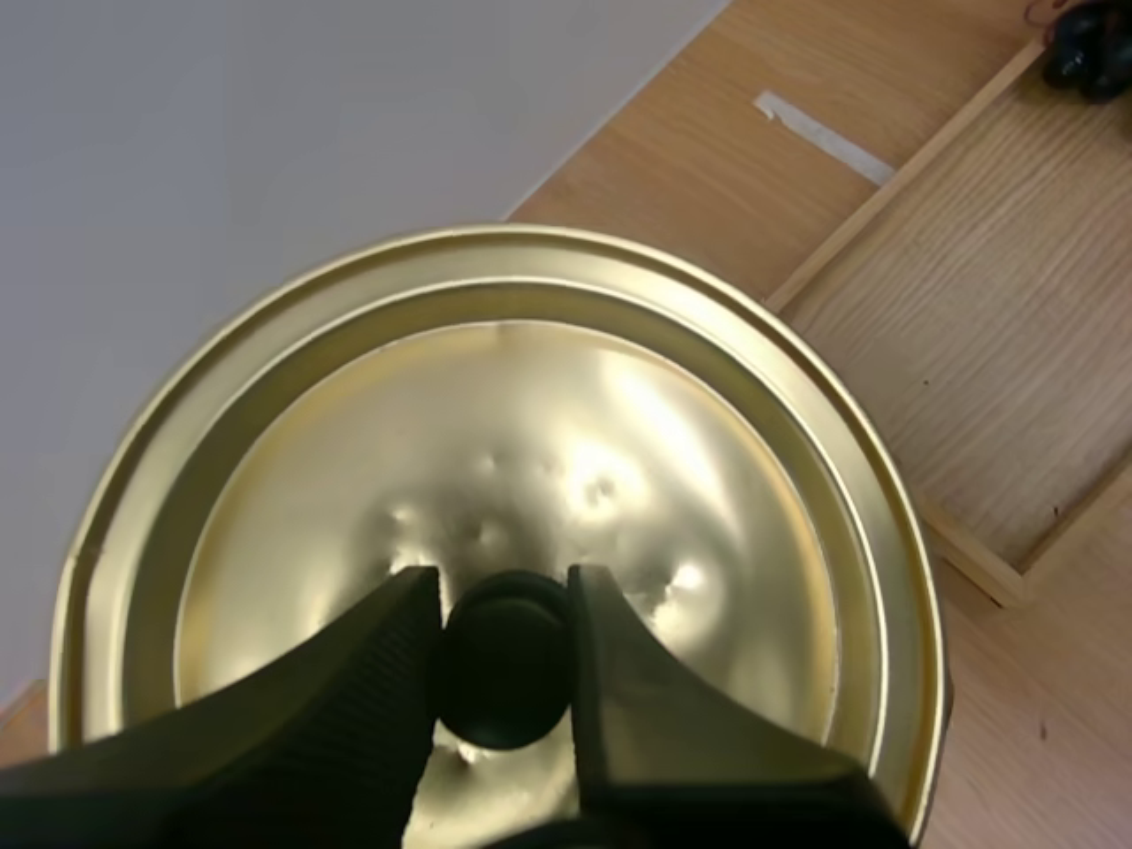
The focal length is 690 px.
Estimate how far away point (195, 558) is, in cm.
14.0
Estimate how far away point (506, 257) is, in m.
0.14
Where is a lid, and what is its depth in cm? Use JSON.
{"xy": [478, 402], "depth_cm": 14.7}
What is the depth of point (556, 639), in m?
0.11
